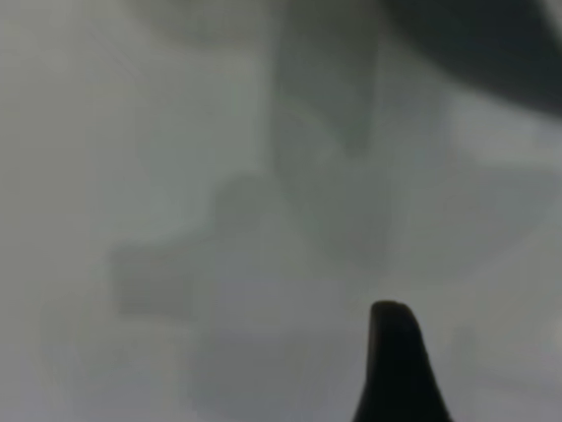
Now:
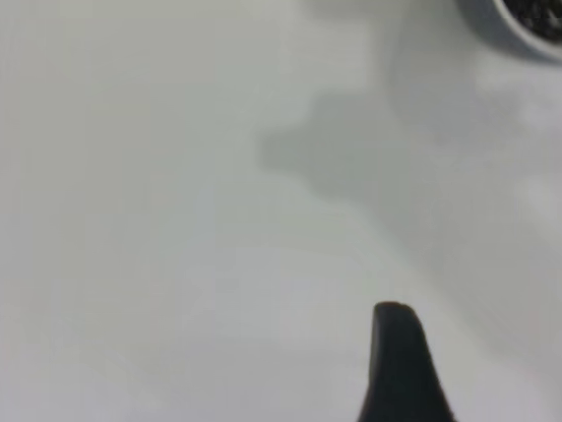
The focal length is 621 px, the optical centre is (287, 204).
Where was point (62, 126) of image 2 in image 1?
out of view
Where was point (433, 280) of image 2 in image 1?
out of view
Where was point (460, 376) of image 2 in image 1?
out of view
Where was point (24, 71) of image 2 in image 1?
out of view
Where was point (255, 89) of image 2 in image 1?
out of view
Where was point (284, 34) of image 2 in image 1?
out of view
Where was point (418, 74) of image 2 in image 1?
out of view
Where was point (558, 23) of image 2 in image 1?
out of view
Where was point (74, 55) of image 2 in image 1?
out of view
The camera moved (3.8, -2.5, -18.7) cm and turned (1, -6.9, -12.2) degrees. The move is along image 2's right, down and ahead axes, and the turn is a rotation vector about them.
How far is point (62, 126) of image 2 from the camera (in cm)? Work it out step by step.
Match in image 1: out of view, so can't triangulate
Depth ~ 37.3 cm
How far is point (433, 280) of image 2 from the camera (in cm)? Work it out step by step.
Match in image 1: out of view, so can't triangulate
Depth ~ 36.3 cm
